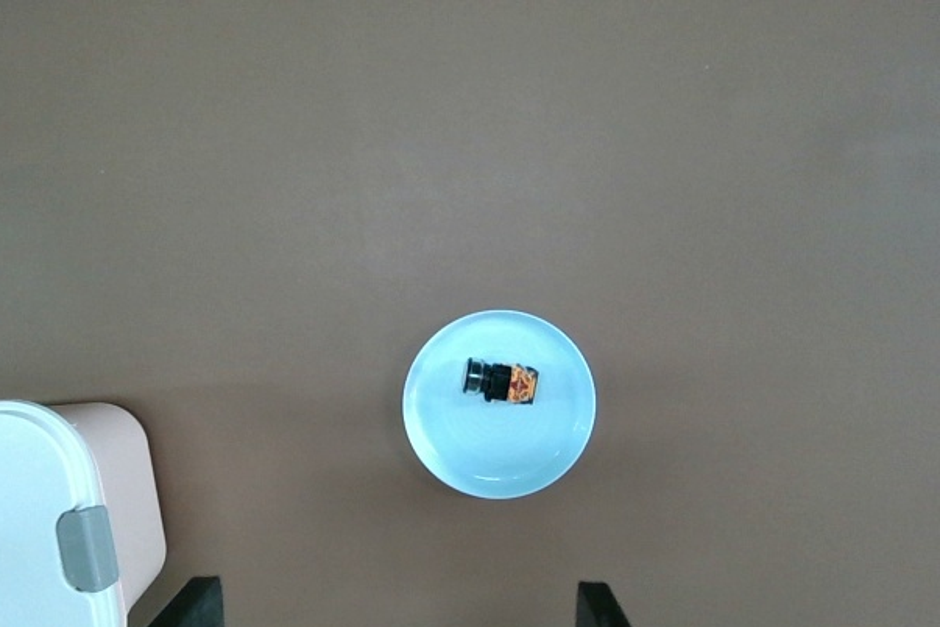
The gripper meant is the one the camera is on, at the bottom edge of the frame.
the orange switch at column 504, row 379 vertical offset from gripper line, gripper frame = up 1.0 cm
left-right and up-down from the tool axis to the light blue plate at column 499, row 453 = right 6.9 cm / down 6.7 cm
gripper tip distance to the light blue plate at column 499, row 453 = 44.6 cm
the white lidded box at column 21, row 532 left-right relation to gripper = left
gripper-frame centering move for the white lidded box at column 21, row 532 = left 31.1 cm / down 9.3 cm
